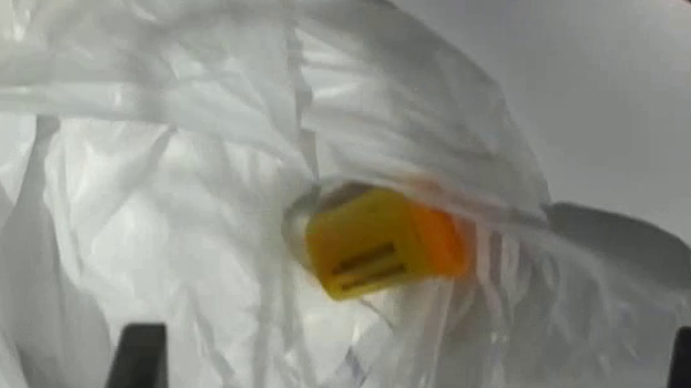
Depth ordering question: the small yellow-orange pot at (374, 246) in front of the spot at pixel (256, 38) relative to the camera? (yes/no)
no

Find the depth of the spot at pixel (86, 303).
approximately 41.7 centimeters

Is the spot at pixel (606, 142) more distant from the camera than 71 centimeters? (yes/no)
no

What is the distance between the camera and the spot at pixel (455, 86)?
approximately 37.4 centimeters

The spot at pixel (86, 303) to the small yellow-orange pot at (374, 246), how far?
approximately 13.7 centimeters

